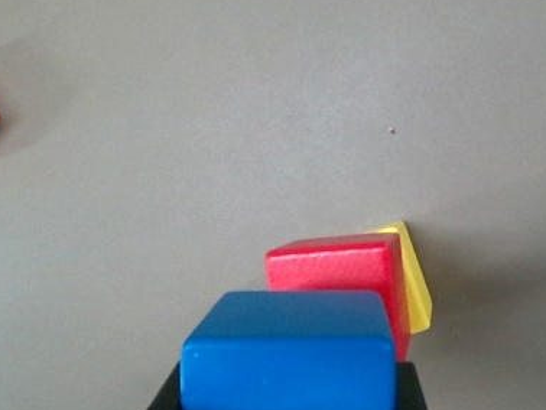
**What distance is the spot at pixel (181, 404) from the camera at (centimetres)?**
13.6 centimetres

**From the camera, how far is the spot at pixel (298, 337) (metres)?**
0.137 metres

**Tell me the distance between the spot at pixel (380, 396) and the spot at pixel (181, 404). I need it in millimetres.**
47 millimetres

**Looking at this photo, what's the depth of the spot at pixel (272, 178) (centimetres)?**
32.1 centimetres

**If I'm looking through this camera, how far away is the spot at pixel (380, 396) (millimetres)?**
132 millimetres

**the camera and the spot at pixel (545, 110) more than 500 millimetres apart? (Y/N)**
N

